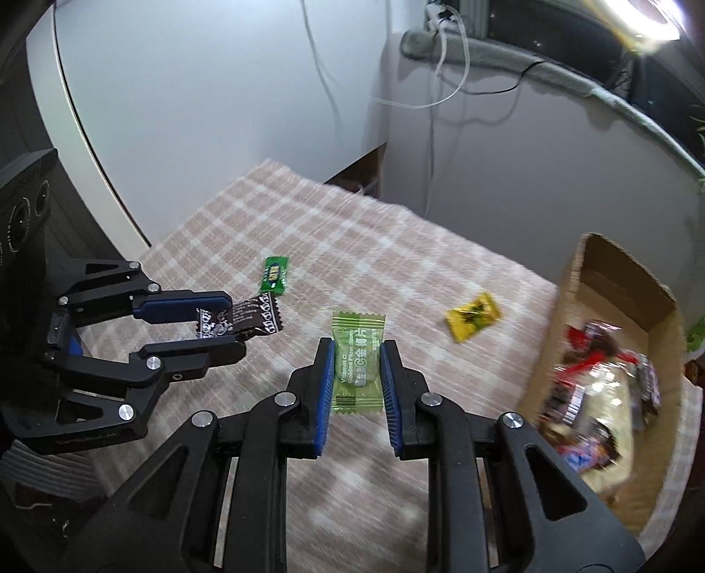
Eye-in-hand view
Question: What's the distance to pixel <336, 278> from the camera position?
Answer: 24.5 cm.

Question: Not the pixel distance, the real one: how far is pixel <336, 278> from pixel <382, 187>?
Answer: 63.1 cm.

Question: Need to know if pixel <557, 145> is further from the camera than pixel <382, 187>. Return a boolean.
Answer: False

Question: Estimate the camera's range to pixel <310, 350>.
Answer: 20.6 cm.

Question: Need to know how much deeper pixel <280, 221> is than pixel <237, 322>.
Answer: 15.5 cm.

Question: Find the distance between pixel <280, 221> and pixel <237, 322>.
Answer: 18.0 cm.

